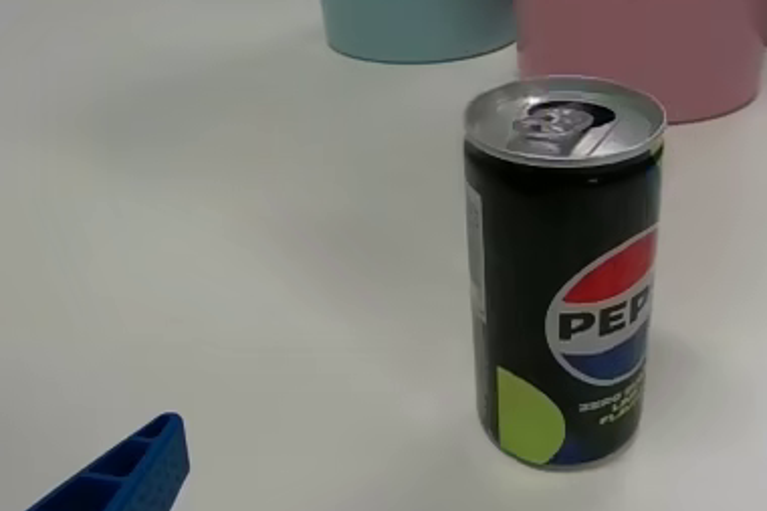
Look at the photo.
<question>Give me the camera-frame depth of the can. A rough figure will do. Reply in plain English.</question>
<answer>Judging by eye, the can is 19cm from the camera.</answer>
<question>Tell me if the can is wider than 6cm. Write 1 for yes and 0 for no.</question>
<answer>0</answer>
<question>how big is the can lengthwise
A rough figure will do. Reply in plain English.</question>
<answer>Based on the photo, the length of the can is estimated at 11cm.</answer>
